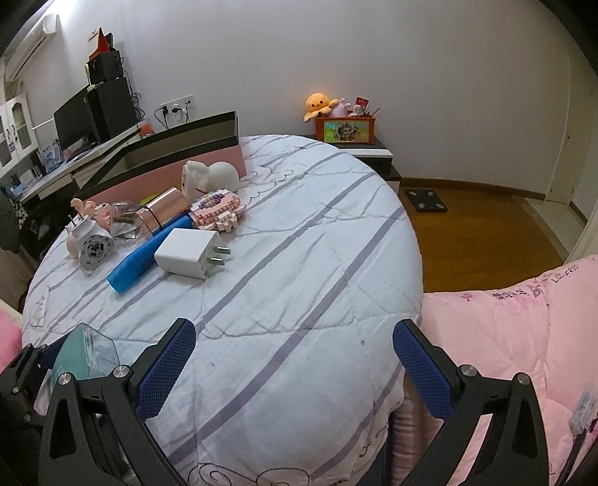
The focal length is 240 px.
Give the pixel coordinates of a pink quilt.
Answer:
[527, 337]

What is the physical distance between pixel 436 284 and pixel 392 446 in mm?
1049

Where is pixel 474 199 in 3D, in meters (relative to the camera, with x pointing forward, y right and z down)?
(1.514, 1.428, -0.375)

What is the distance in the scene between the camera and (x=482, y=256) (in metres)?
1.078

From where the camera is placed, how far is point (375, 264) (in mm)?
171

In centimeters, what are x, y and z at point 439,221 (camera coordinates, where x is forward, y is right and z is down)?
(131.0, 88.9, -14.6)

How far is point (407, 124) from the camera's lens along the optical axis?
4.312 ft

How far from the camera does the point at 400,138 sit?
4.544ft

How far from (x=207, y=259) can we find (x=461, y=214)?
1.708 meters

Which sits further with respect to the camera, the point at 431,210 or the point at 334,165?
the point at 431,210

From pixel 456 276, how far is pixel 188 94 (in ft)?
6.055

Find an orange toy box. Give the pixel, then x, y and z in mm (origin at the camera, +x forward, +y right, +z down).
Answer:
(345,132), at (1173, 256, -606)

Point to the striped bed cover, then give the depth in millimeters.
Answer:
(297,241), 198 millimeters

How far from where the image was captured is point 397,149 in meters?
1.439

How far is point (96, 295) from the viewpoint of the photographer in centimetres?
16.4

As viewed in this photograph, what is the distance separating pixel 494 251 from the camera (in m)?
1.100

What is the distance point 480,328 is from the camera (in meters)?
0.258

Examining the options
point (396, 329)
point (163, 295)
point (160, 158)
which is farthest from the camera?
point (160, 158)

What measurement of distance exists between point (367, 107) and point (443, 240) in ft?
3.016

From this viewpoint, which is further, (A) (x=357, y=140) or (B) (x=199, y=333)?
(A) (x=357, y=140)
